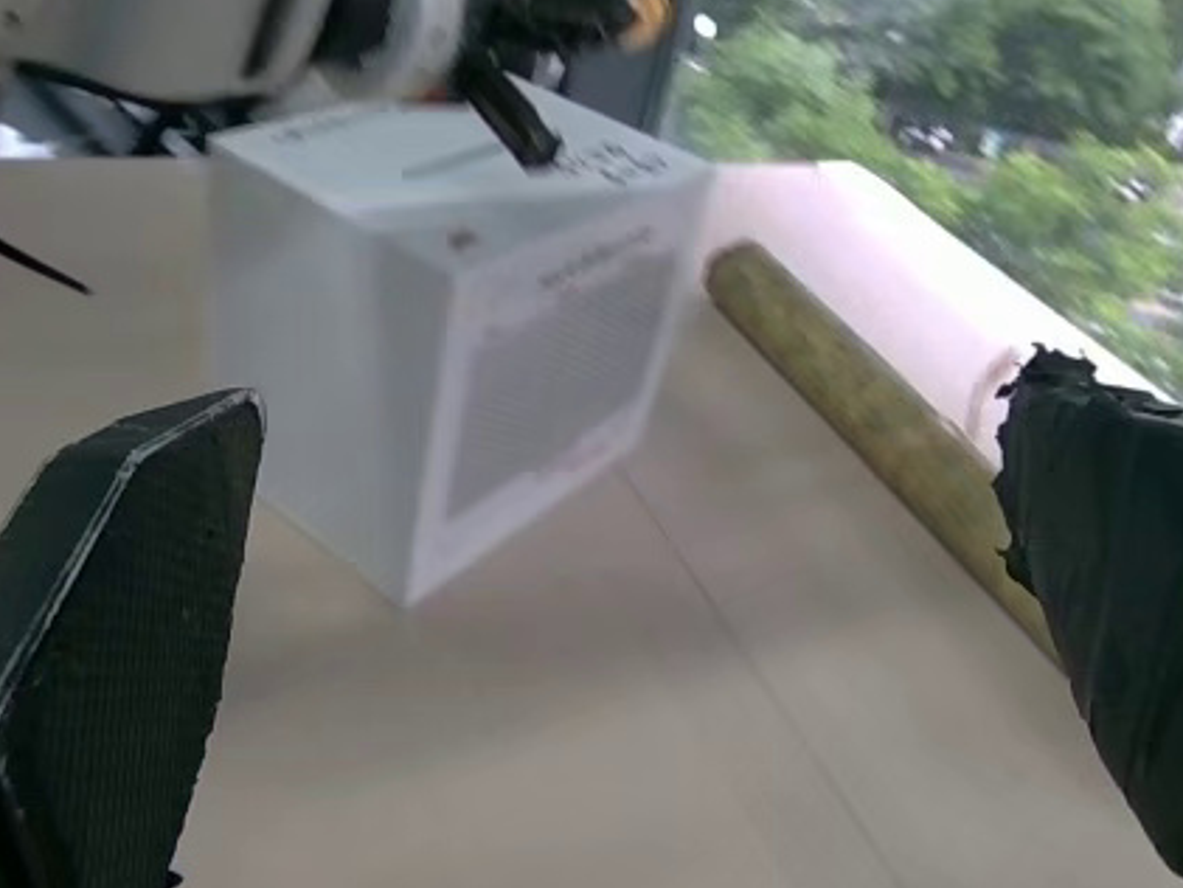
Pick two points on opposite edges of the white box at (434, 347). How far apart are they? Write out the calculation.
Actual span ~ 18.5 cm
Edges: (214, 353), (666, 342)
Span in the image = sqrt((666 - 214)**2 + (353 - 342)**2) = 452 px
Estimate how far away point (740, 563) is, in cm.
46.8
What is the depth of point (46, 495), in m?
0.074
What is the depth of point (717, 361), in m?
0.609
